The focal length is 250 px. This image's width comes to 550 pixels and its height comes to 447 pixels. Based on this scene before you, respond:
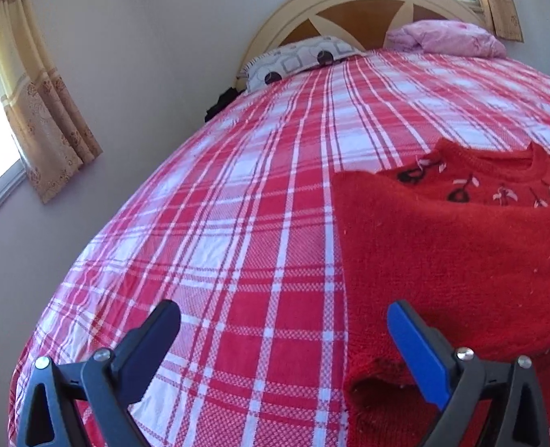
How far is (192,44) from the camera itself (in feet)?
4.569

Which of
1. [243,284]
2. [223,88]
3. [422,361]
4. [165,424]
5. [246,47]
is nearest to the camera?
[422,361]

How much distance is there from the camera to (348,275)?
0.144m

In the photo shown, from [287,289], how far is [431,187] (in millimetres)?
154

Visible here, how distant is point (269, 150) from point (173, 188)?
180 millimetres

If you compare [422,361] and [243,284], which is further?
[243,284]

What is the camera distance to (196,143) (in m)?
0.595

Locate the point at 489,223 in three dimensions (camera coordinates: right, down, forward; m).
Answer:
(0.139, -0.001, 0.116)

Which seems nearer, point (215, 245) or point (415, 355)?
point (415, 355)

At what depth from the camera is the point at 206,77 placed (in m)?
1.556

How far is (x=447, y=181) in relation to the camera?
0.614ft

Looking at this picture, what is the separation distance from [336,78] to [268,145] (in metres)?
0.502

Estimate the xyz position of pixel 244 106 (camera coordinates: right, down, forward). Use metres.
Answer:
(-0.104, -0.393, 0.768)

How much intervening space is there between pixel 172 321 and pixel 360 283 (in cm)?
10.3

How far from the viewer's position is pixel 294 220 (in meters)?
0.236

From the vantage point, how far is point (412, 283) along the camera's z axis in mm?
117

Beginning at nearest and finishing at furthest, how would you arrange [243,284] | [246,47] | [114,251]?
[243,284] < [114,251] < [246,47]

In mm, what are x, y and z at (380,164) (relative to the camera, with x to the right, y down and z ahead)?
(113, -65, 247)

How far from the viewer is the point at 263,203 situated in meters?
0.279

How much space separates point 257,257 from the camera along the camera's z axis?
0.724 feet

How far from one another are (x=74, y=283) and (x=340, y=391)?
428 millimetres

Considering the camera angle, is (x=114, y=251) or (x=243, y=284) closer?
(x=243, y=284)

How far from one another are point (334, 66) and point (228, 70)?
0.901 m
